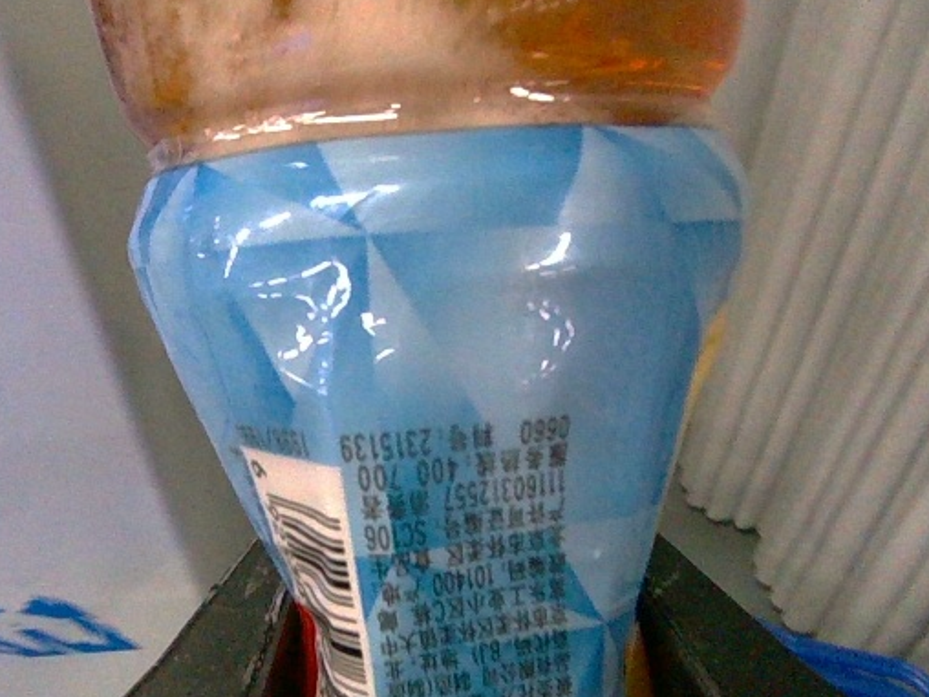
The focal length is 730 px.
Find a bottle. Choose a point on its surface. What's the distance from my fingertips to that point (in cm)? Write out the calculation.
Where the fingertips would meet: at (447, 507), depth ≈ 10.0 cm
Bottle: at (436, 238), depth ≈ 6.0 cm
Forward = object depth - fingertip depth = 6.0 - 10.0 = -4.0 cm
Right of the fingertips ≈ -0.4 cm
Down from the fingertips ≈ -3.1 cm
Total distance = √(forward² + right² + down²) = √((-4.0)² + (-0.4)² + (-3.1)²) = 5.1 cm
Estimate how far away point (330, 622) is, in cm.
6.6
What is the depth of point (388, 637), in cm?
6.5
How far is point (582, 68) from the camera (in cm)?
6.3
